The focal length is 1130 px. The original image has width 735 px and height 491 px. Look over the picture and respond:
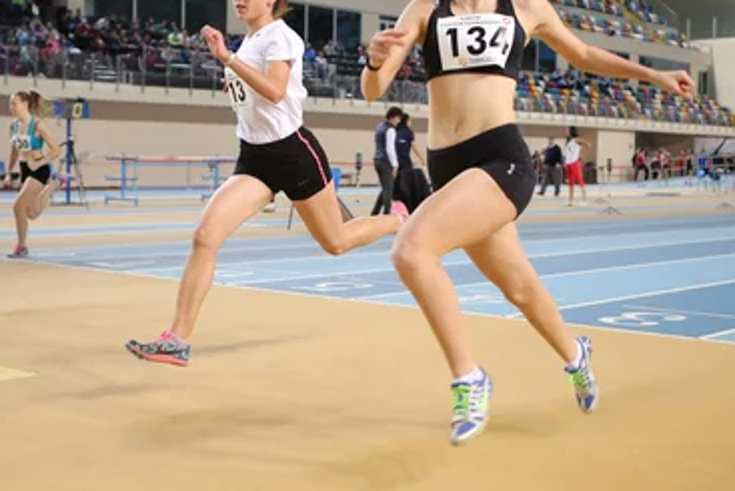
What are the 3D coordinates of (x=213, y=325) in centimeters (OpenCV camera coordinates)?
(-107, 56, 786)

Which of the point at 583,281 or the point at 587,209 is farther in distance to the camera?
the point at 587,209

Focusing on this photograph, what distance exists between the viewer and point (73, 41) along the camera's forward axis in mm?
33299

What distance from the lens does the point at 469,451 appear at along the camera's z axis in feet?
15.3

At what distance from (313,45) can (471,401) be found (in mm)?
38910

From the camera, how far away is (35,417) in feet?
16.5

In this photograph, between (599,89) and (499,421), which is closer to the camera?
(499,421)

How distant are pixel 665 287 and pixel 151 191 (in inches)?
935

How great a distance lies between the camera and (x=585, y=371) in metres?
5.37

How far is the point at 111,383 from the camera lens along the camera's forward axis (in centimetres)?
586

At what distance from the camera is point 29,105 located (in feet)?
38.8

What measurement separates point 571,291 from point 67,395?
6.14 meters

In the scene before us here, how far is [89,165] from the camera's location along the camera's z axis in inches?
1363

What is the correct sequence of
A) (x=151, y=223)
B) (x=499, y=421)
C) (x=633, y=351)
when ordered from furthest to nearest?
(x=151, y=223) → (x=633, y=351) → (x=499, y=421)

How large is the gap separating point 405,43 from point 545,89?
46.6 m

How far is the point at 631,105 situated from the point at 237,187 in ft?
166

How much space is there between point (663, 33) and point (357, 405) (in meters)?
63.0

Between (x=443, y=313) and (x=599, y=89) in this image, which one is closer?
(x=443, y=313)

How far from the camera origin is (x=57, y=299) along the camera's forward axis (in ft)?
29.6

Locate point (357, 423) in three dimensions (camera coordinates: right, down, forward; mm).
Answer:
(-47, 790, 5090)

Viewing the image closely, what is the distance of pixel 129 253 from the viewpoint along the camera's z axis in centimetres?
1373

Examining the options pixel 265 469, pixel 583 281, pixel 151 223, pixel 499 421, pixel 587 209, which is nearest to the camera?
pixel 265 469

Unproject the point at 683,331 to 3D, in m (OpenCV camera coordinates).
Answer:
(2.21, 0.60, 8.18)
